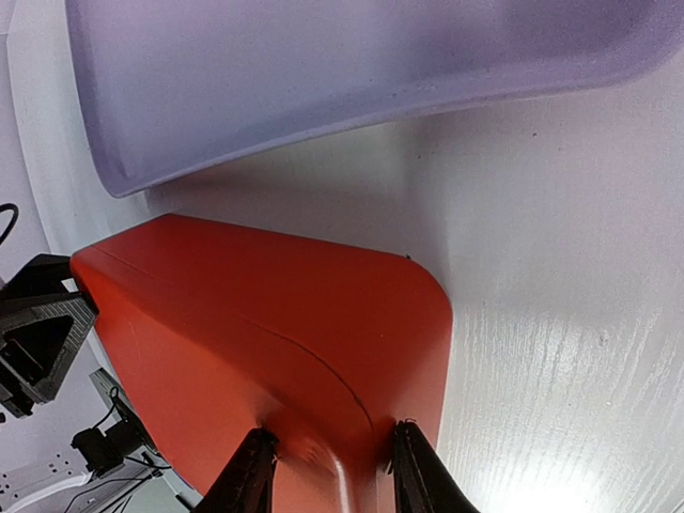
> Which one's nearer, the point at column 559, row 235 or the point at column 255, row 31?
the point at column 559, row 235
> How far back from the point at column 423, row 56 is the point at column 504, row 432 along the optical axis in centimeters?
~3.5 cm
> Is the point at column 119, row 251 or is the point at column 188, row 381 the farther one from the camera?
the point at column 119, row 251
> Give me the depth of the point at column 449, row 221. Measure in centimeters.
~10.1 cm
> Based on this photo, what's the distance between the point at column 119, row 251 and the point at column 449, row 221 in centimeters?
~14.1 cm
